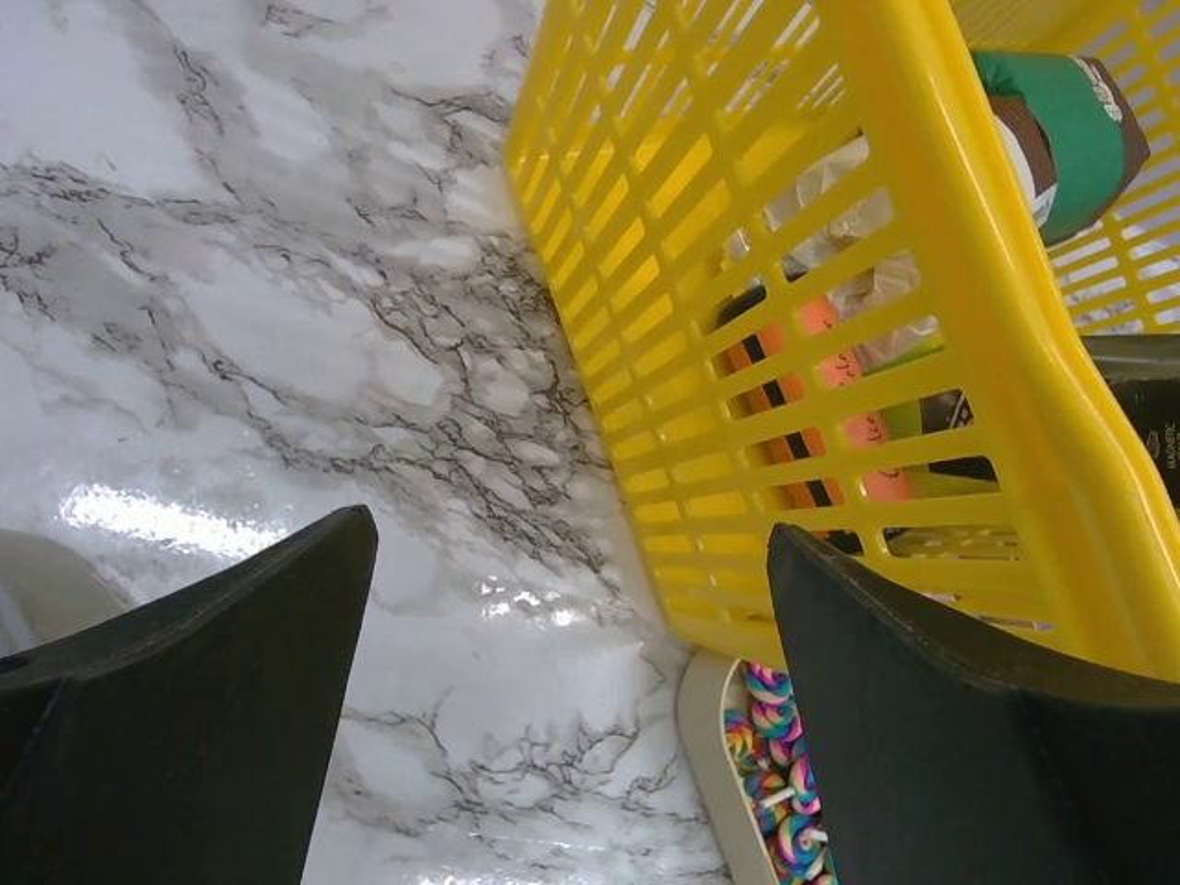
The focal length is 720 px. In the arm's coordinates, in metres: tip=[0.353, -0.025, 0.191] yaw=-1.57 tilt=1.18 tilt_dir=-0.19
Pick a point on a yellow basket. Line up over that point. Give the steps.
Yellow basket: pixel (830, 277)
Spot straight below the gripper: (399, 595)
Error right in the image ≈ 0.058 m
Error up in the image ≈ 0.063 m
Image right, in the arm's axes = (cos(yaw), sin(yaw)) = (cos(-1.57), sin(-1.57)) = (0.001, -1.000)
Image up, in the arm's axes = (-sin(yaw), cos(yaw)) = (1.000, 0.001)
Move = error right · image right + error up · image up = 0.058 · (0.001, -1.000) + 0.063 · (1.000, 0.001) = (0.063, -0.058) m
Target = tip + move = (0.353, -0.025) + (0.063, -0.058) = (0.416, -0.083) m
Length of the move = √(0.063² + (-0.058)²) = 0.086 m
Lined up to begin with (within 0.02 m)? 0.086 ≥ 0.02, so no
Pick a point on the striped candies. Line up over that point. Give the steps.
Striped candies: pixel (778, 784)
Spot straight below the gripper: (399, 595)
Error right in the image ≈ 0.173 m
Error up in the image ≈ -0.083 m
Image right, in the arm's axes = (cos(yaw), sin(yaw)) = (cos(-1.57), sin(-1.57)) = (0.001, -1.000)
Image up, in the arm's axes = (-sin(yaw), cos(yaw)) = (1.000, 0.001)
Move = error right · image right + error up · image up = 0.173 · (0.001, -1.000) + (-0.083) · (1.000, 0.001) = (-0.083, -0.173) m
Target = tip + move = (0.353, -0.025) + (-0.083, -0.173) = (0.270, -0.198) m
Length of the move = √((-0.083)² + (-0.173)²) = 0.192 m
Lined up to begin with (within 0.02 m)? 0.192 ≥ 0.02, so no
